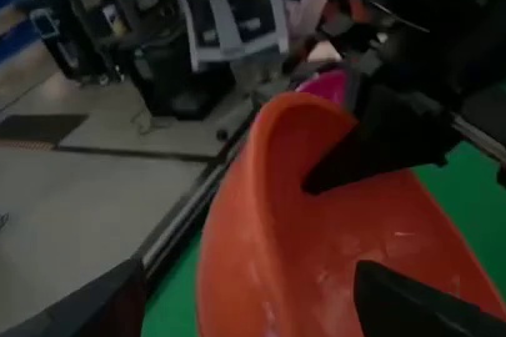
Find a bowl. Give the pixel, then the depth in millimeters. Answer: (370, 239), 250 mm
